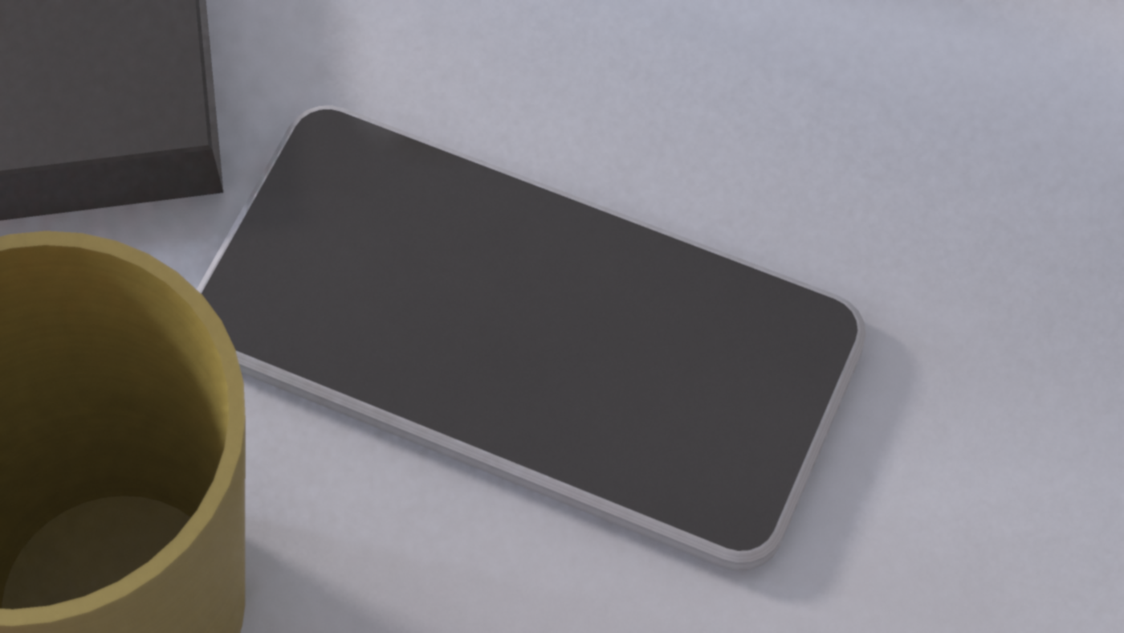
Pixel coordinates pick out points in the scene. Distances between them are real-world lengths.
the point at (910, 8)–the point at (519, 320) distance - 130 mm
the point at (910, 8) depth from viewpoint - 603 mm
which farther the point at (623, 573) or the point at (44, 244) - The point at (623, 573)
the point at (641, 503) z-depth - 536 mm
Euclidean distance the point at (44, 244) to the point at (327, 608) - 114 mm
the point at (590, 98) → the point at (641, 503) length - 108 mm
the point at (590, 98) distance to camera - 591 mm
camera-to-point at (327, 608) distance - 534 mm
